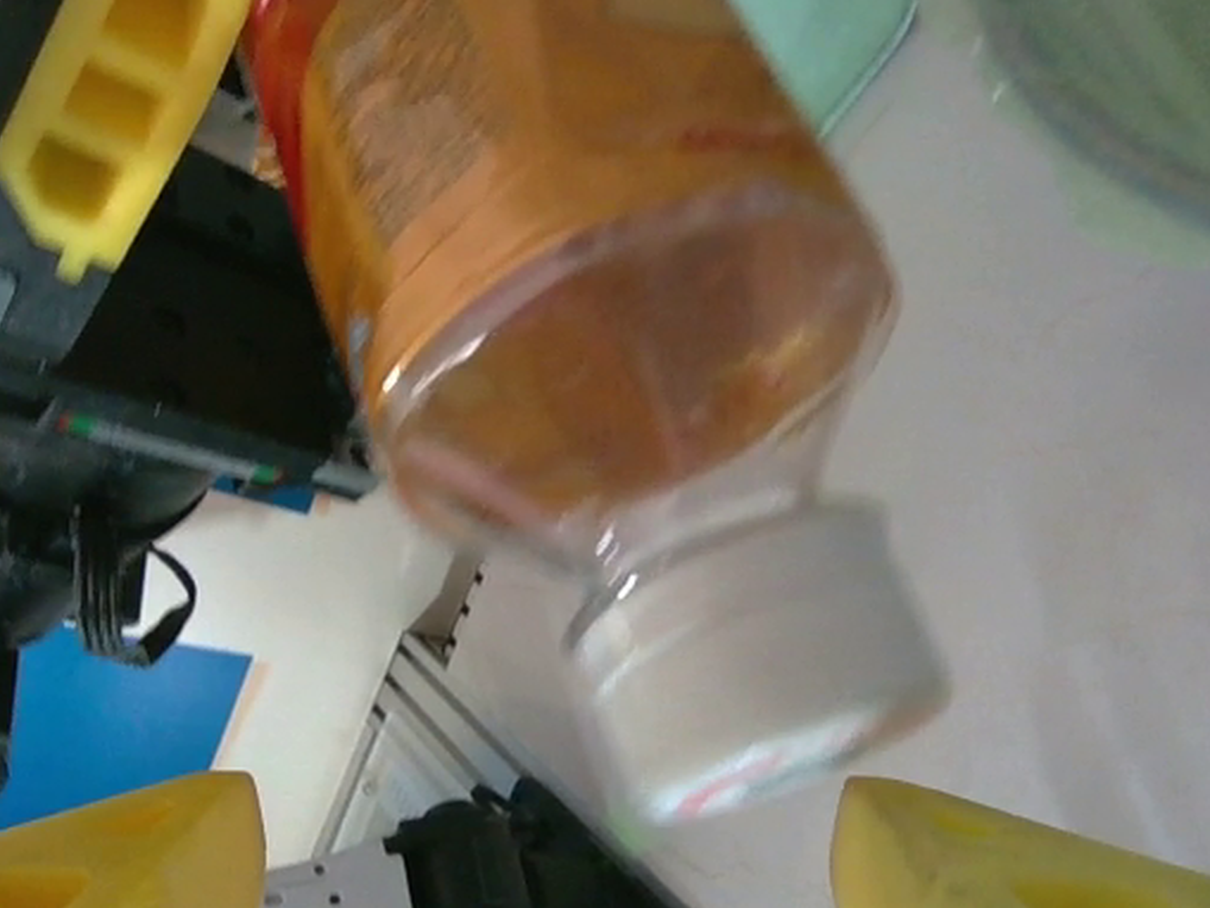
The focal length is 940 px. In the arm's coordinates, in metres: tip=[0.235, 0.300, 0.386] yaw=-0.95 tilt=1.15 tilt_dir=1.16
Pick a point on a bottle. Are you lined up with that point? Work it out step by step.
Bottle: pixel (600, 272)
Spot straight below the gripper: right of the picture
Offset right in the picture ≈ 0.029 m (as if seen from straight overhead; perspective puts the point's pixel left of the landing spot)
Offset up in the picture ≈ 0.039 m
Picture right, in the arm's axes = (cos(yaw), sin(yaw)) = (cos(-0.95), sin(-0.95)) = (0.582, -0.813)
Picture up, in the arm's axes = (-sin(yaw), cos(yaw)) = (0.813, 0.582)
Move = offset right * picture right + offset up * picture up = 0.029 * (0.582, -0.813) + 0.039 * (0.813, 0.582) = (0.049, -0.001) m
New position = tip + move = (0.235, 0.300) + (0.049, -0.001) = (0.284, 0.299) m
Distance to move = sqrt(0.049^2 + (-0.001)^2) = 0.049 m
Lined up (within 0.02 m)? 0.049 >= 0.02, so no
